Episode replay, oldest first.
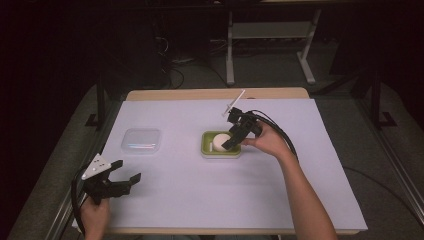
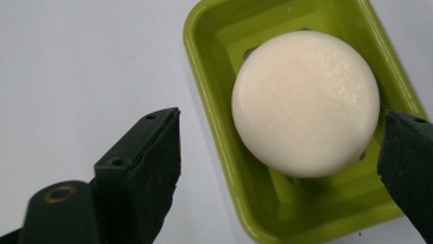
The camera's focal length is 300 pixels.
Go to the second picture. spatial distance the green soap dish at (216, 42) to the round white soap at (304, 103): 69 millimeters
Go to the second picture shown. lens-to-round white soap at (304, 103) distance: 125 millimeters
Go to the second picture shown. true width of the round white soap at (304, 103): 62 millimeters
